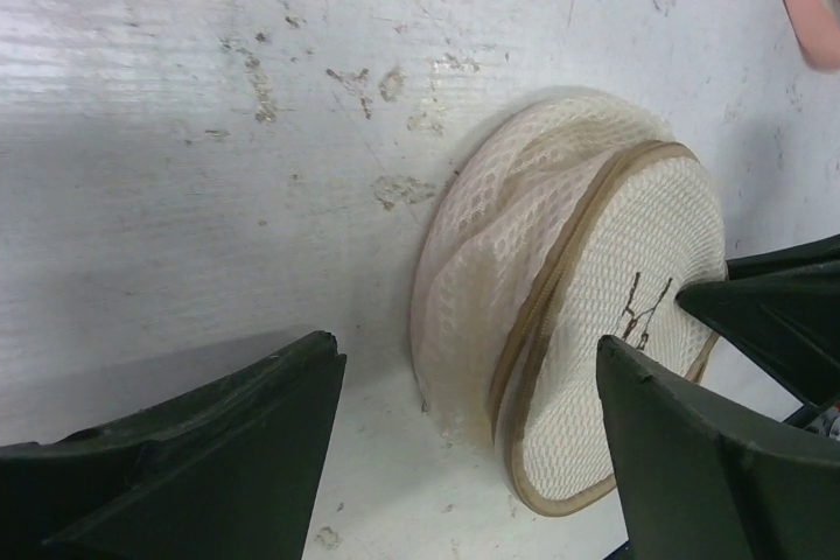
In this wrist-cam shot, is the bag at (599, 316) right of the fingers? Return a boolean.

True

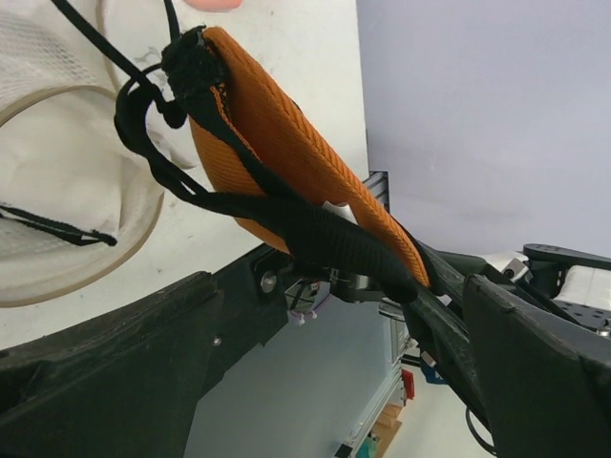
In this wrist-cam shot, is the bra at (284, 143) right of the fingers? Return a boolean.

False

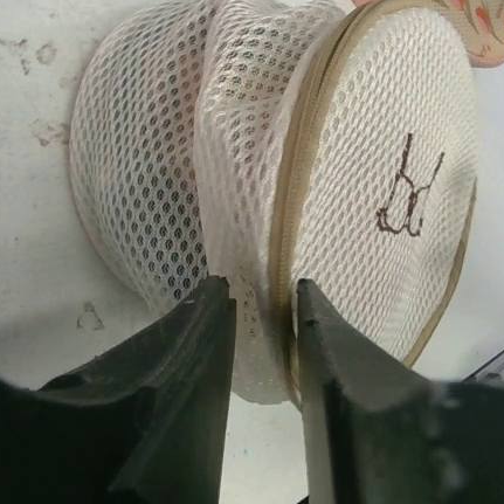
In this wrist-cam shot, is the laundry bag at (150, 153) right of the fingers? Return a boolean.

False

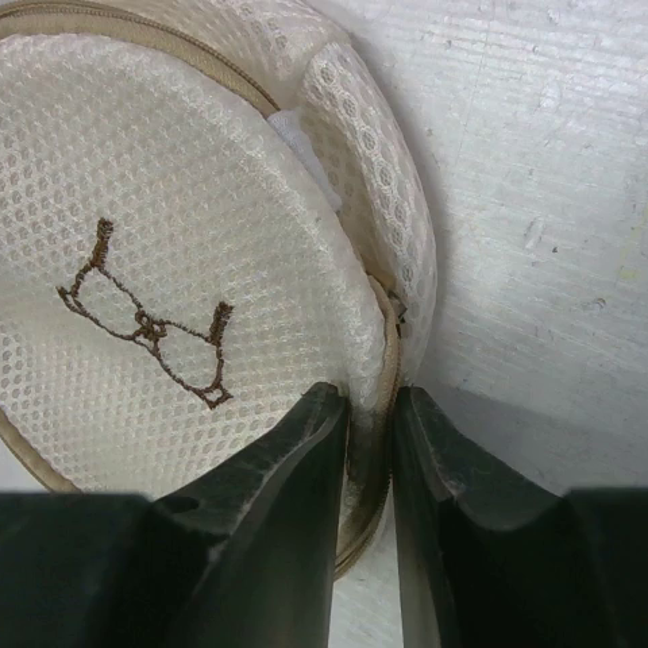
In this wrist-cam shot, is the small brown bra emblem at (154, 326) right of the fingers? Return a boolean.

False

